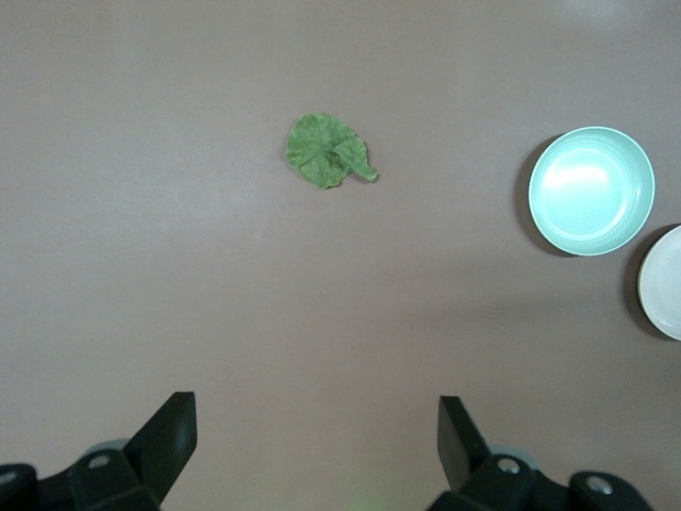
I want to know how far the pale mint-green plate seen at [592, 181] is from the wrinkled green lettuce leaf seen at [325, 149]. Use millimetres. 428 millimetres
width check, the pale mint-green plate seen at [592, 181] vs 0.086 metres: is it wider yes
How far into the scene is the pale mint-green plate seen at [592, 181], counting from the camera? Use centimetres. 65.3 centimetres
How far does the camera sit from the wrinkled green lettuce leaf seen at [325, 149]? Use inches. 25.1 inches
